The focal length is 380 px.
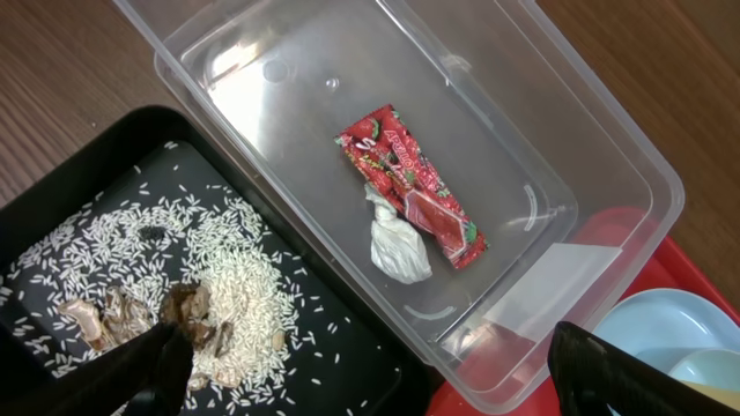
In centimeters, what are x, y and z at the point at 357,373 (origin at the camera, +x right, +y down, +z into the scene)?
(-1.0, 12.1, 27.4)

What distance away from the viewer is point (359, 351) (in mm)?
276

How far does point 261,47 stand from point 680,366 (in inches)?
16.10

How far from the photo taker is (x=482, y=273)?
0.300 metres

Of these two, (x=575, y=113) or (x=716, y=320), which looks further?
(x=716, y=320)

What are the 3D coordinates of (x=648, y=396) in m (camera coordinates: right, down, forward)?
(0.046, 0.031, 0.062)

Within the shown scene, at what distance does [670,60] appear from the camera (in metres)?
0.368

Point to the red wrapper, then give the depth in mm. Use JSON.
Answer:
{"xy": [411, 190], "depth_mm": 276}

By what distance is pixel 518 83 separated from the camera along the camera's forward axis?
0.276 metres

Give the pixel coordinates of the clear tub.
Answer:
(601, 150)

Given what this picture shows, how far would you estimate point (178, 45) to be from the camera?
282mm

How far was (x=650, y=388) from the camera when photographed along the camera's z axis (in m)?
0.062

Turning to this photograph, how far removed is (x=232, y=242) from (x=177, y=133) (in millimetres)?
88

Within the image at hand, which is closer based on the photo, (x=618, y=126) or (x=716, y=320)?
(x=618, y=126)

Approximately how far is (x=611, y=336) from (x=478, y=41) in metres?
0.264

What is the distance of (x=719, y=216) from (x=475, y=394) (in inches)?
13.33

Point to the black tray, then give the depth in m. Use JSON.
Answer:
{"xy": [347, 335], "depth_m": 0.276}

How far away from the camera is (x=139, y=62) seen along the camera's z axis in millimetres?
277

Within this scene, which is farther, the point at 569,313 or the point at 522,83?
the point at 522,83

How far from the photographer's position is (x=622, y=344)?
12.31 inches
